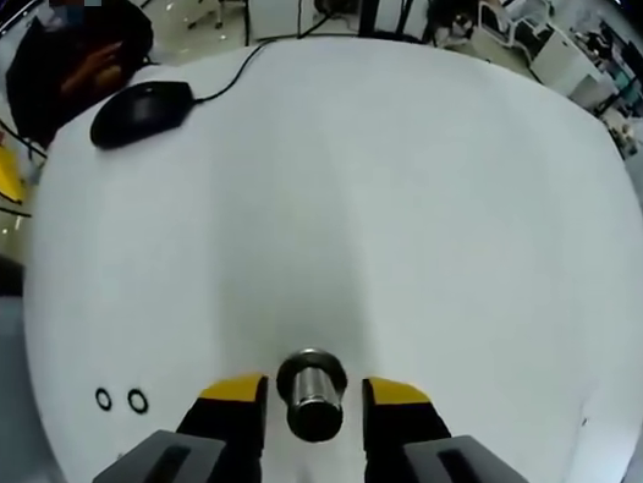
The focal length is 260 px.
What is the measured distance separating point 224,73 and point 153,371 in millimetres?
251

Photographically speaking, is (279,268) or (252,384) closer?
(252,384)

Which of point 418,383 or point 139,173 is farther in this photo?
point 139,173

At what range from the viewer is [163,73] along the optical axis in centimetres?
19.7

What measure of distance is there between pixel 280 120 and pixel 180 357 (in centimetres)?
17.7

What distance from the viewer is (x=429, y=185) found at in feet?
0.56

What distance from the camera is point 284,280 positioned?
5.72 inches

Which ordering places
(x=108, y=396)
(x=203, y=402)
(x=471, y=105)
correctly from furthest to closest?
1. (x=471, y=105)
2. (x=108, y=396)
3. (x=203, y=402)

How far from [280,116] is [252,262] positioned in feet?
0.37

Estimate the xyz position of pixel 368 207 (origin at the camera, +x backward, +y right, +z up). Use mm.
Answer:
(-162, 30, 22)

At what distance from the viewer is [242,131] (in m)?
0.17

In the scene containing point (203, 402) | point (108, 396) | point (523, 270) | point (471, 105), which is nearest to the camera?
point (203, 402)

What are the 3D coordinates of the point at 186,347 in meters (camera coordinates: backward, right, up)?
(-0.129, -0.080, -0.062)

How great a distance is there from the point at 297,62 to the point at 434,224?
18.7 cm

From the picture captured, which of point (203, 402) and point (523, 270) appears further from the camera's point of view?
point (523, 270)

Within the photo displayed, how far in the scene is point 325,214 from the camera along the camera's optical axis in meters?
0.16

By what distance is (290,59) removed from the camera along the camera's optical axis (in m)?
0.20

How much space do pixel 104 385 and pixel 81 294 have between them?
2.84 inches

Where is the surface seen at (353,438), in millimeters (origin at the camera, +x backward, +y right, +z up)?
(-120, 21, -114)

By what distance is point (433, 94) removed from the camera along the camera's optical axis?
7.95 inches

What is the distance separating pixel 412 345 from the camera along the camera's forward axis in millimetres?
139

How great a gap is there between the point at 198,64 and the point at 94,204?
172 millimetres

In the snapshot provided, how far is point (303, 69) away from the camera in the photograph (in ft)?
0.65
